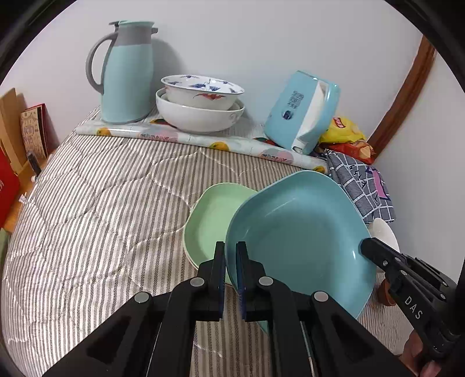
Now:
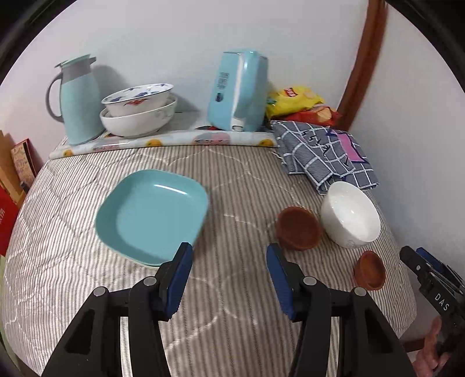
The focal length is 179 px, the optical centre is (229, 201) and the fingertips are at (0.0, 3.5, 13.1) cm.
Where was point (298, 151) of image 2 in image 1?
[349, 185]
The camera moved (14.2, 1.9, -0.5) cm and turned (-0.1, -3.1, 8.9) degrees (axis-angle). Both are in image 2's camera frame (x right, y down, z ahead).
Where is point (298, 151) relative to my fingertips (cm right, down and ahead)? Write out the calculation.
Match in image 1: (349, 185)
Lens distortion: too large to triangulate
Depth by eye ≈ 32.0 cm
Right of the camera ≈ 13.4 cm
Down from the camera ≈ -9.7 cm
Offset = (right, down, depth) - fingertips = (13.4, -9.7, 32.0) - (0.0, 3.5, 13.1) = (13.4, -13.2, 18.9) cm
If I closed now, would that point be between the fingertips? no
